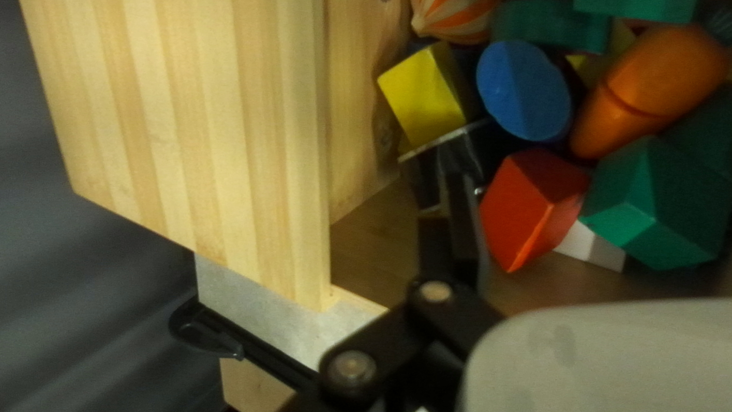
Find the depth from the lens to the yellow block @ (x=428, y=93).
24.1 cm
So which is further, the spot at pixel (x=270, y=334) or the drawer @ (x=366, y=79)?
the spot at pixel (x=270, y=334)
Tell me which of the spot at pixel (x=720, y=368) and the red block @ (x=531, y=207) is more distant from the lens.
the red block @ (x=531, y=207)
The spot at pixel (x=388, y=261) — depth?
24.5 cm
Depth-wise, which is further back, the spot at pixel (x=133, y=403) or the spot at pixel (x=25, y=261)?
the spot at pixel (x=133, y=403)
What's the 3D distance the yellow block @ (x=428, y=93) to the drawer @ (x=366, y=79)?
2.8 cm
